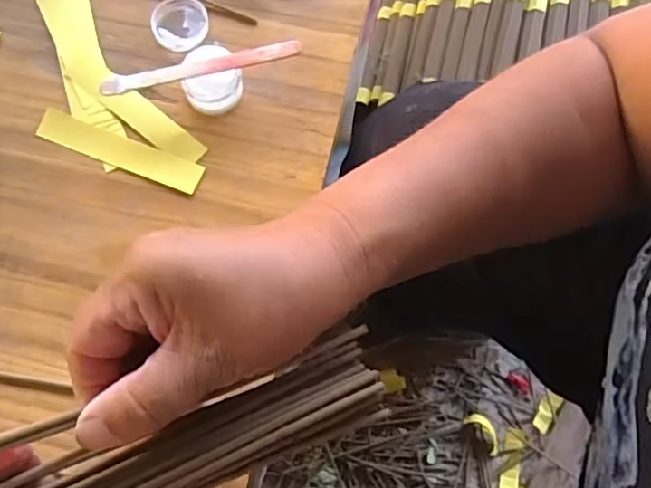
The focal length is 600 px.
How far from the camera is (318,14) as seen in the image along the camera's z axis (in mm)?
404

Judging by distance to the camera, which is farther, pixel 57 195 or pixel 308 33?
pixel 308 33

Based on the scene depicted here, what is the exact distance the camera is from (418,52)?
800 millimetres

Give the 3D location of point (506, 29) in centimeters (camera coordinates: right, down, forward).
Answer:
(21.6, -26.0, 75.0)

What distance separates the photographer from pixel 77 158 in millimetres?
365

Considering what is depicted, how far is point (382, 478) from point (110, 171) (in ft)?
1.667

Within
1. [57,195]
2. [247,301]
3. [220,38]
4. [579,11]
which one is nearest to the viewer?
[247,301]

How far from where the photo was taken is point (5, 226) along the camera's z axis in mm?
349

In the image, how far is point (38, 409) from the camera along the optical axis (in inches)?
12.32

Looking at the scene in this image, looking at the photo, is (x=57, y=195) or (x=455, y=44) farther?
(x=455, y=44)

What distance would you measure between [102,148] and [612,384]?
0.306 m

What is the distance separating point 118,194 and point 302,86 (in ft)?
0.445

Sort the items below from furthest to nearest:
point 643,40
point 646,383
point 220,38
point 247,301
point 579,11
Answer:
point 579,11 > point 220,38 > point 643,40 > point 646,383 > point 247,301

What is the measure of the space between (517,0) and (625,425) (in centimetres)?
62.4

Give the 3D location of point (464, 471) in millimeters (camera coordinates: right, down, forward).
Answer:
(160, 267, 714)

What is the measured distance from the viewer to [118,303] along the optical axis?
198mm

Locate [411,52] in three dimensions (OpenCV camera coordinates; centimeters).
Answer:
(10.9, -25.3, 80.3)

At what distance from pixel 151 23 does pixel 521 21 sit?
507 millimetres

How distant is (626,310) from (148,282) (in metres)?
0.203

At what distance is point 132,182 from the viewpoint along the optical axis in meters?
0.361

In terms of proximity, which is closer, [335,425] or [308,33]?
[335,425]

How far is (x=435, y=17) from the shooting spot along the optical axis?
31.42 inches

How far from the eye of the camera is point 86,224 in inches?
13.81
